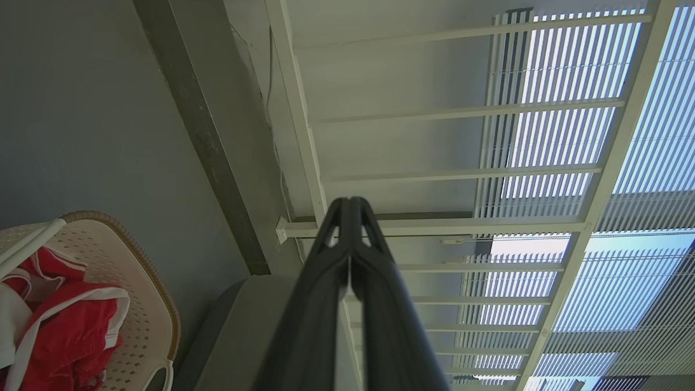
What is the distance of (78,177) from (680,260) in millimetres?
1851

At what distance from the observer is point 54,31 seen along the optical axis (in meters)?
0.413

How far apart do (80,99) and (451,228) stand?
0.974 m

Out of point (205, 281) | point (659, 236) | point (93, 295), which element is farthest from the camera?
point (659, 236)

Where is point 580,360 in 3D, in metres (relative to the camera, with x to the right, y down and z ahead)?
(1.184, 0.840, 1.576)

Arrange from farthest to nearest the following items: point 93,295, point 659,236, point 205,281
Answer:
1. point 659,236
2. point 205,281
3. point 93,295

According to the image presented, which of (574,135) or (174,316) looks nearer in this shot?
(174,316)

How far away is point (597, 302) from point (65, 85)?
6.018ft

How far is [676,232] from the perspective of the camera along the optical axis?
3.623ft

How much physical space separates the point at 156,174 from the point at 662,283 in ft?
5.973

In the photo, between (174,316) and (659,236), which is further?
(659,236)

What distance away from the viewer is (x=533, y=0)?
76.4 centimetres

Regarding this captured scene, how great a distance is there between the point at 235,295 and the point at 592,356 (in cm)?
178.8

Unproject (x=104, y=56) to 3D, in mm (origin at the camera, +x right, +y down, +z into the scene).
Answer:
(-412, -236, 496)

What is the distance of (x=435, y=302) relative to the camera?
3.929ft

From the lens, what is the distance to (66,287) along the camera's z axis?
0.367 meters

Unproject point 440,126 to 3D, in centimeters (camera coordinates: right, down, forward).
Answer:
(29.9, -22.5, 101.5)

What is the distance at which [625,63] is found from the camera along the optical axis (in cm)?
77.2

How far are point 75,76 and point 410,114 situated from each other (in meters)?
0.674

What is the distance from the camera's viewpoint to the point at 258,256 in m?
0.955

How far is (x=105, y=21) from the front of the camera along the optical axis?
0.497 metres

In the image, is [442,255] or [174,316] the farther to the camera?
[442,255]

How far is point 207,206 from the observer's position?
77.7 centimetres
